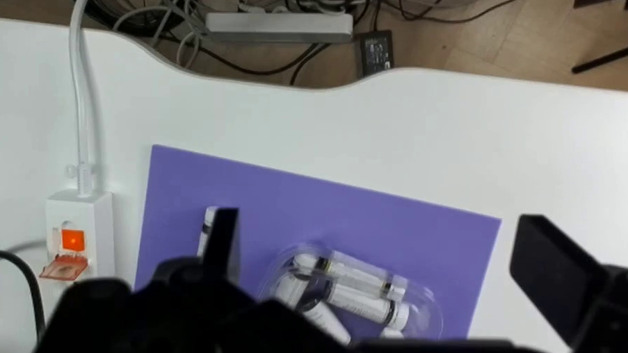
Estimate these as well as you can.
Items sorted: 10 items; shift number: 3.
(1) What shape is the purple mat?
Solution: Rectangular
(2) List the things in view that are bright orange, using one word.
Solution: Switch
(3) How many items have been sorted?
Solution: 10 items have been sorted.
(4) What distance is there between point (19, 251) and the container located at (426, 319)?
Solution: 16.2 inches
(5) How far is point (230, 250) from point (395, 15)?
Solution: 48.2 inches
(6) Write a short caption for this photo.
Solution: Robot gripper above a cluttered white table
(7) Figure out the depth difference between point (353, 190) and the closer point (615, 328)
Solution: 14.7 inches
